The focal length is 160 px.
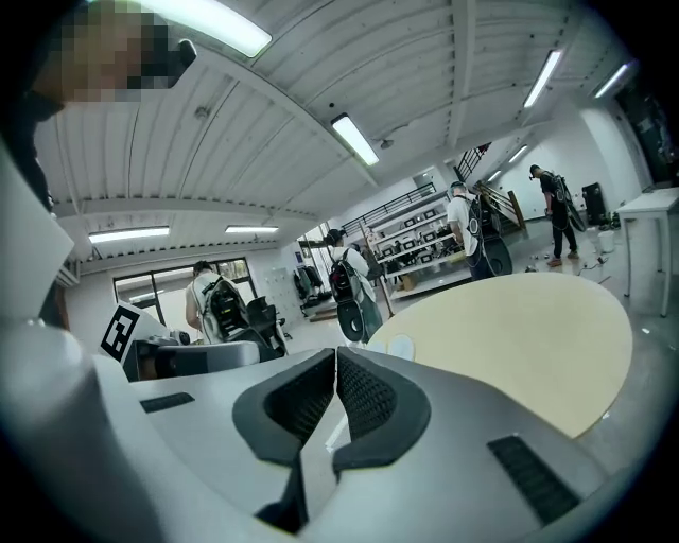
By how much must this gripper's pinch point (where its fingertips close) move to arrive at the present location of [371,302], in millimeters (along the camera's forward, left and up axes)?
(1582, -405, -338)

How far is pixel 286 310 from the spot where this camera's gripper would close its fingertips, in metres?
4.945

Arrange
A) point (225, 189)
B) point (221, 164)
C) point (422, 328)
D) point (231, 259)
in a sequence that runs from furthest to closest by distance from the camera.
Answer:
point (231, 259), point (225, 189), point (221, 164), point (422, 328)

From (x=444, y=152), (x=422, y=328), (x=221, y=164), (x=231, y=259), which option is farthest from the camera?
(x=231, y=259)

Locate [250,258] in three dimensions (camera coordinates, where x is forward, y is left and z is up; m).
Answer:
(4.621, 2.613, 0.266)

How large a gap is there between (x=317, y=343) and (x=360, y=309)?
1.871 metres

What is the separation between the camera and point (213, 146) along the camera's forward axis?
1.306 m

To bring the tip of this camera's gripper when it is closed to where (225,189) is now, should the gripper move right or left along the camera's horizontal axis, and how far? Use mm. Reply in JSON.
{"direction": "left", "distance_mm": 1722}

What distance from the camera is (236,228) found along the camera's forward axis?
8.764 ft

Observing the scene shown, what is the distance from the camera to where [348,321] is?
167.6 cm

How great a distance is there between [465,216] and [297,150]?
2.346m

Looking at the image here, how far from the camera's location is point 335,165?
2.605 meters

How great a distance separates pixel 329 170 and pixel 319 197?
105.1 cm

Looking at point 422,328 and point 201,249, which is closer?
point 422,328

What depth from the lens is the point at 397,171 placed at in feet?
10.992

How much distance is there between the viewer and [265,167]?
2.050 meters

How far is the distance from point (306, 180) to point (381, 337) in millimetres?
2971

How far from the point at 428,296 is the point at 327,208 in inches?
135.78

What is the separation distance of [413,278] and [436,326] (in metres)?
3.021

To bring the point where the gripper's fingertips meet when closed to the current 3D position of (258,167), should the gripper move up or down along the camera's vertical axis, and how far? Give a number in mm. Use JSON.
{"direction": "up", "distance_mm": 1515}

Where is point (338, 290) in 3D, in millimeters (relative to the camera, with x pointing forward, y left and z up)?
(1675, -39, -246)

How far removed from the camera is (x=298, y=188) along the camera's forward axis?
9.730ft

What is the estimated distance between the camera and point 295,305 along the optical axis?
497.3 centimetres

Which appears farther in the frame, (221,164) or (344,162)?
(344,162)

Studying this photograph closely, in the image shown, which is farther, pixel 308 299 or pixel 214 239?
pixel 308 299

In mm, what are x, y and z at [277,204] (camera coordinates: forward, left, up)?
(3217, 1248, 1356)

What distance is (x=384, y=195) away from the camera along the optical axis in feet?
27.584
